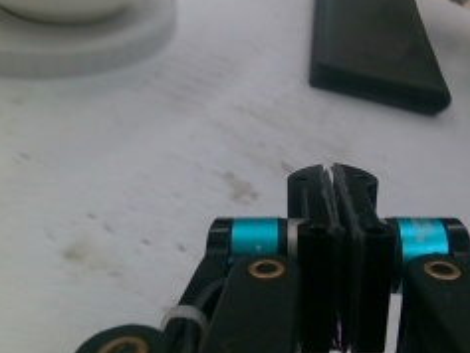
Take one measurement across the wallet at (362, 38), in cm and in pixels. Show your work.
Physical span ~ 9.4 cm
Opposite edges: (314, 27), (435, 57)
Span in pixels = sqrt((435 - 314)**2 + (57 - 27)**2) = 125 px
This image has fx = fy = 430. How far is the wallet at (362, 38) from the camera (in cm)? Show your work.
Depth = focal length * physical span / span in pixels = 430 * 9.4 / 125 = 32.3 cm
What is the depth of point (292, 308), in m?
0.07
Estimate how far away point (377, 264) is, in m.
0.08
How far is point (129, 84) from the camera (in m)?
0.24
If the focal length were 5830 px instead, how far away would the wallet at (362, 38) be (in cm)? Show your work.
Depth = focal length * physical span / span in pixels = 5830 * 9.4 / 125 = 438.4 cm
